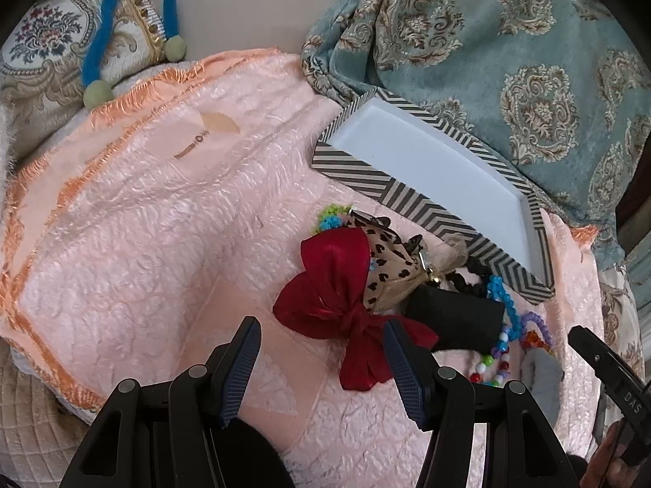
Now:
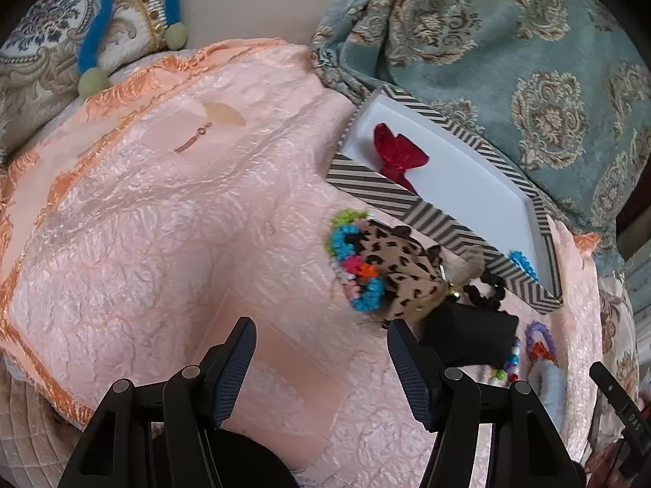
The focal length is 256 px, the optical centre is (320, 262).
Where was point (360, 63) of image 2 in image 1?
[349, 69]
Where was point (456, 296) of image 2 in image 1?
[437, 281]
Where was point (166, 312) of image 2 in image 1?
[163, 296]
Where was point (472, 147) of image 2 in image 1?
[463, 145]
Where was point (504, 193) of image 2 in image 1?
[497, 189]
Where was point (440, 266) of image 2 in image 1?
[419, 253]
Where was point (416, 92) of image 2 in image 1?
[405, 94]
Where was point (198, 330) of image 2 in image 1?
[192, 312]
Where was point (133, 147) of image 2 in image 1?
[137, 154]
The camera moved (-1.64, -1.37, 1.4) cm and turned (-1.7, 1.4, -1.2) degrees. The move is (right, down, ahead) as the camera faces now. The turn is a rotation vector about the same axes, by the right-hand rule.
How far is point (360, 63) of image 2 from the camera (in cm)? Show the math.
Match in image 1: (349, 69)
Lens distortion: too large to triangulate
Depth ≈ 32.4 cm
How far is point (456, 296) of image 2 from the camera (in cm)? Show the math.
Match in image 1: (437, 281)
Lens distortion: too large to triangulate
Depth ≈ 16.7 cm
